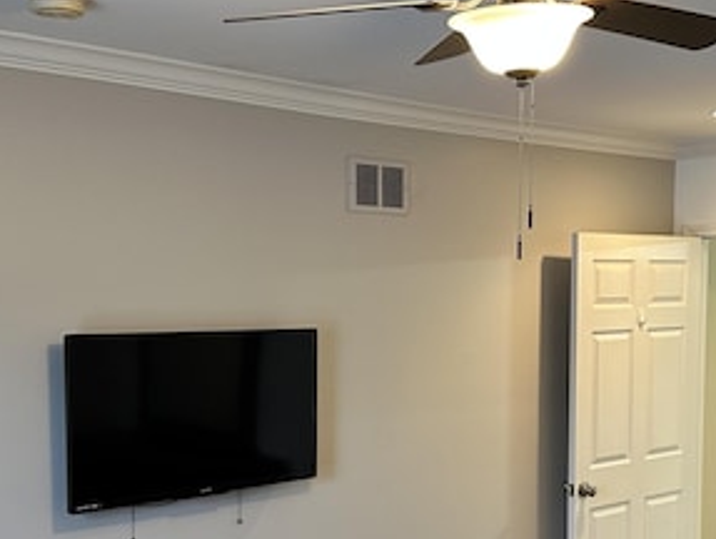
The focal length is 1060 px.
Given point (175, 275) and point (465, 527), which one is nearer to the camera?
point (175, 275)

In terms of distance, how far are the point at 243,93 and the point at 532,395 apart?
1.85 meters

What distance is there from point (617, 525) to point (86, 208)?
2.74 meters

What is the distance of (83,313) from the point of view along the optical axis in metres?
3.27

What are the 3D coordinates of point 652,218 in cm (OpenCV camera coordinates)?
(141, -24, 503)

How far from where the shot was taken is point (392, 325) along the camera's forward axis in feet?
13.2

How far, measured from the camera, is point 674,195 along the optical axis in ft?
16.8

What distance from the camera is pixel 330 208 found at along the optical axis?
387 centimetres

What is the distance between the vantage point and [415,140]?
163 inches

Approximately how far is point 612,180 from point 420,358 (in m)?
1.38

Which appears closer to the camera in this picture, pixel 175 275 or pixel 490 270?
pixel 175 275

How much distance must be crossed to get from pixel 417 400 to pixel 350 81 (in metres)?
1.27

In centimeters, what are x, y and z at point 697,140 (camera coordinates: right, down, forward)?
(158, -59, 491)

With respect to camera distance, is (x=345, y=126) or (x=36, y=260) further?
(x=345, y=126)

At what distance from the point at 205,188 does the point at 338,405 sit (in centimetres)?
92

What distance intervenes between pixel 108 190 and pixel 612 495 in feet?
8.52

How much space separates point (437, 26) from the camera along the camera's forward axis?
2.83 meters

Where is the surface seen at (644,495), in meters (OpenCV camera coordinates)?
(1.33, 1.04, 4.75)

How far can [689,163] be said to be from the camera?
5.09 m

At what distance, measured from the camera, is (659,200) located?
16.6 ft

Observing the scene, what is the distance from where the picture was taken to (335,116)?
12.7ft
